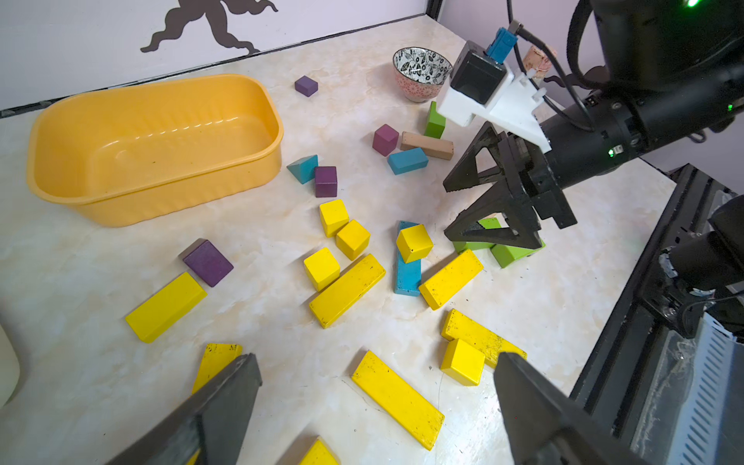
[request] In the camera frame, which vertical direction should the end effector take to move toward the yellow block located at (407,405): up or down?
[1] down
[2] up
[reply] 1
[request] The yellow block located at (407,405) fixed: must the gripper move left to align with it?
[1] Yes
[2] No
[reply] 2
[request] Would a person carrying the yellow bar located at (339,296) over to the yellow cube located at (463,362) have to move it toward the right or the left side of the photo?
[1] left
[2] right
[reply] 2
